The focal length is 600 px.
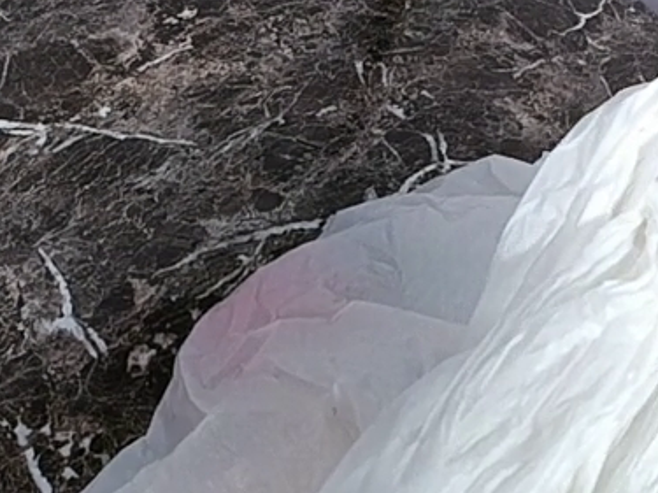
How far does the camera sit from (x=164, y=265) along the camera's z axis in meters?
0.30

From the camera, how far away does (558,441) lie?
99mm

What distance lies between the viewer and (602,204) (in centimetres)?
12.5

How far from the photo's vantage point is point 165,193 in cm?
31.8

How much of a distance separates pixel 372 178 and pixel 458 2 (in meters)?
0.22

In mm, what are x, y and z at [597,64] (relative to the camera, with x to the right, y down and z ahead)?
(229, -159, 467)

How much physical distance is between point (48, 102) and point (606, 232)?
330 millimetres

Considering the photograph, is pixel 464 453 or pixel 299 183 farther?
pixel 299 183

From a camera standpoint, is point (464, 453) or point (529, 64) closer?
point (464, 453)

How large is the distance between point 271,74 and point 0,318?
0.733ft

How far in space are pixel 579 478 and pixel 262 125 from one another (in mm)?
295

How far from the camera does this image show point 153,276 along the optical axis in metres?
0.29

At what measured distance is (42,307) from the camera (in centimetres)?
27.1

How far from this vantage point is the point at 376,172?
13.86 inches

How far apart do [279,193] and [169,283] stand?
0.08 m

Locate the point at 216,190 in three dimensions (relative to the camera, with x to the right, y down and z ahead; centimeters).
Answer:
(-6.1, -3.1, 32.5)

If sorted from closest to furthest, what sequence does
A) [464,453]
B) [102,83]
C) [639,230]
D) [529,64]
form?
[464,453], [639,230], [102,83], [529,64]

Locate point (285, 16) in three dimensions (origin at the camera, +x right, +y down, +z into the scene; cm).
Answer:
(-3.0, -16.7, 41.5)

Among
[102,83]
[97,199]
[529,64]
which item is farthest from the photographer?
[529,64]

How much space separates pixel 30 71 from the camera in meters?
0.35

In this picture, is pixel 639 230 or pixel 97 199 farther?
pixel 97 199

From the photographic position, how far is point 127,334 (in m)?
0.27

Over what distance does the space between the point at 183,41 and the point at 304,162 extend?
12.9cm
